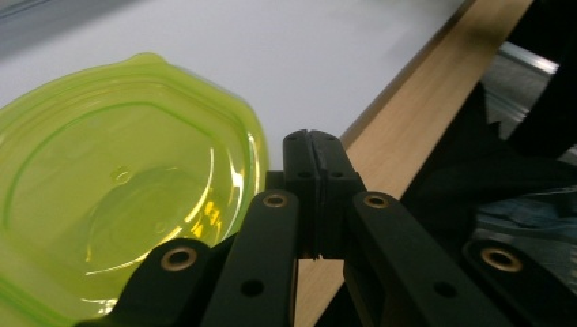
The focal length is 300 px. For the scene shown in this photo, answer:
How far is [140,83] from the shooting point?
194mm

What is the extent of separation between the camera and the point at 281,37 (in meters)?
0.25

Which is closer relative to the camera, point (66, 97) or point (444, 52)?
point (66, 97)

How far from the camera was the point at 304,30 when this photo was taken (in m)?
0.26

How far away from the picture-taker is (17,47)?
208mm

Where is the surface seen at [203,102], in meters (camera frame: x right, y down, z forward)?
(-0.056, -0.040, 0.195)

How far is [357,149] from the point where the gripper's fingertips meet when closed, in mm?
114

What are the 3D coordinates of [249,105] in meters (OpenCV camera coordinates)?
(-0.027, -0.041, 0.207)

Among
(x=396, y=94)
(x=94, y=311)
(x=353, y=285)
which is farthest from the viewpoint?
(x=396, y=94)

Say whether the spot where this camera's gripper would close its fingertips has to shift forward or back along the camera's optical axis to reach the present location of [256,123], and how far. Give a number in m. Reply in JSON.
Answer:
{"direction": "forward", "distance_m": 0.081}

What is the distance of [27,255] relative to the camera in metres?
0.13

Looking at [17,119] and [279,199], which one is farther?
[17,119]

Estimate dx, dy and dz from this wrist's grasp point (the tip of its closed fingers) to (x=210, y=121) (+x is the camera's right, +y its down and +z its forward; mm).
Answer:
(-60, -29, 79)

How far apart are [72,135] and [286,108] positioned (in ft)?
0.44

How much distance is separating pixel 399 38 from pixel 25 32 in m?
0.30

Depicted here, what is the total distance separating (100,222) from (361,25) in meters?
0.26

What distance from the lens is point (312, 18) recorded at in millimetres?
272

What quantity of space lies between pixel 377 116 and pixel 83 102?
205 mm

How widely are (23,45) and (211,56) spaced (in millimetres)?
131

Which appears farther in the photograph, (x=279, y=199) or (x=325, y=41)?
(x=325, y=41)

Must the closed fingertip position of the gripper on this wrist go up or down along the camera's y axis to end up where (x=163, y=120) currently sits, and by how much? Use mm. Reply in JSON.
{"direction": "up", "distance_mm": 29}

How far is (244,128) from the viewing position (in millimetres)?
187

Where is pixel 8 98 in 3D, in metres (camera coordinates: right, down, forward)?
(-0.177, -0.041, 0.186)

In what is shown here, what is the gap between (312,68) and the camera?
0.24 m

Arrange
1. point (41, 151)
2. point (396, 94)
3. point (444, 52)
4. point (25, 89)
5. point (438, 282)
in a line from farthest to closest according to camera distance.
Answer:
point (444, 52) > point (396, 94) > point (25, 89) > point (41, 151) > point (438, 282)

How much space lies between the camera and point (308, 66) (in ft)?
0.78

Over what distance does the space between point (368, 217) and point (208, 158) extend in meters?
0.13
